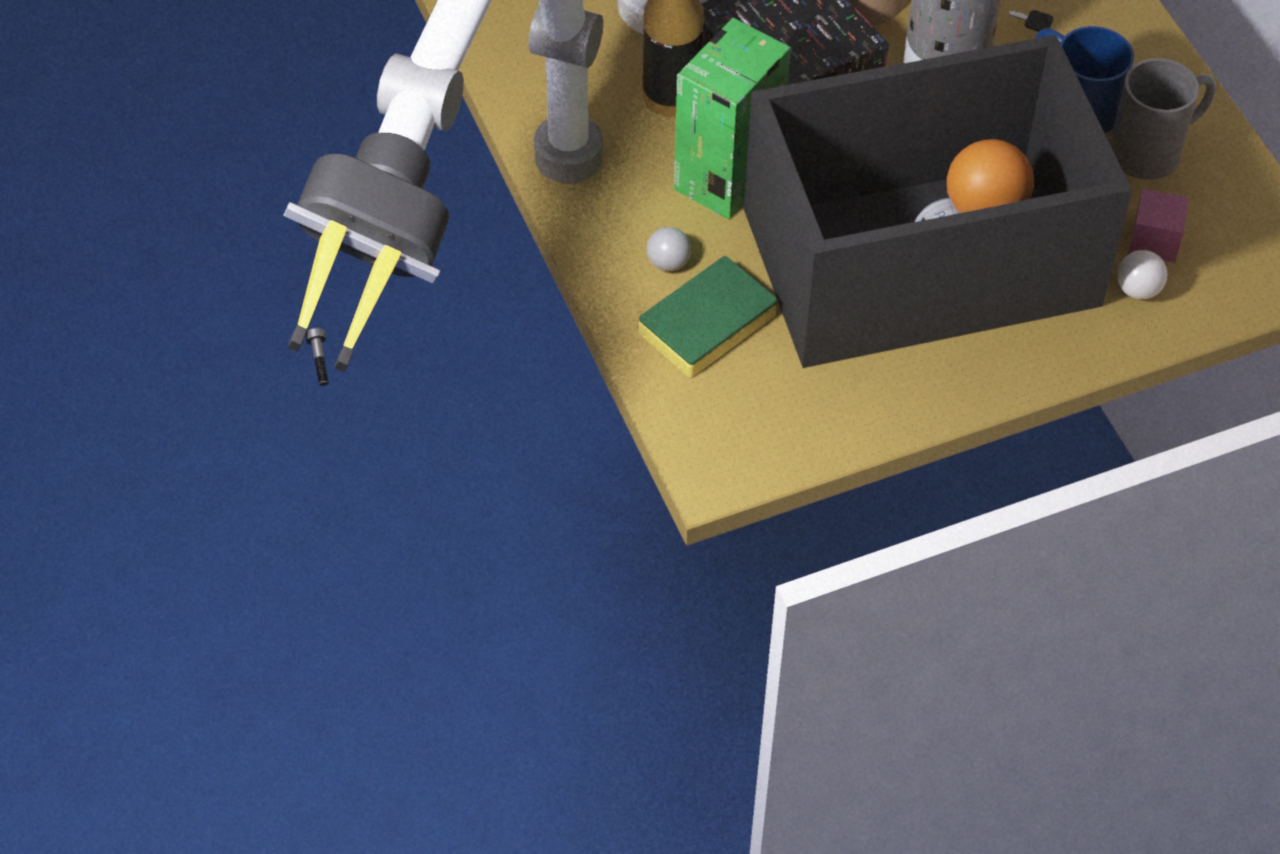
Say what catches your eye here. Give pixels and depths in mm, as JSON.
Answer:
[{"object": "key", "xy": [1035, 19], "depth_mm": 2657}, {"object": "mug", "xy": [1157, 116], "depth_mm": 2460}]

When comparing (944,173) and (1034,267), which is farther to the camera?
(944,173)

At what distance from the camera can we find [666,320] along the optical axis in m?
2.39

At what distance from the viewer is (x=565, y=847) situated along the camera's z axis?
123.21 inches

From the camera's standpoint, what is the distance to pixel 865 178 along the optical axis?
2.49 m

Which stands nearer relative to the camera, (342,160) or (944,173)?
(342,160)

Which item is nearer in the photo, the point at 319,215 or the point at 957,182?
the point at 319,215

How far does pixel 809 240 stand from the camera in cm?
226.4

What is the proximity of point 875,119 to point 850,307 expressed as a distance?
207 millimetres

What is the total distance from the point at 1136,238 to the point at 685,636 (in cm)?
105.0

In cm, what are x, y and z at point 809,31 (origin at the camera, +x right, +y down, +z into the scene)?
(17.1, -39.9, 257.1)

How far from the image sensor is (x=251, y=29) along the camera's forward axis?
154.70 inches

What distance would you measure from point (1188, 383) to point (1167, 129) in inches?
32.44

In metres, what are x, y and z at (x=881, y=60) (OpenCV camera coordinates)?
(0.244, -0.371, 2.579)

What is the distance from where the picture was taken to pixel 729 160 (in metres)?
2.43

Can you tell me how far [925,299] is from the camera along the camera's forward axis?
7.727ft

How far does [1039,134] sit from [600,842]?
3.674 ft

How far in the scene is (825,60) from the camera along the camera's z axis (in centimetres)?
254.8
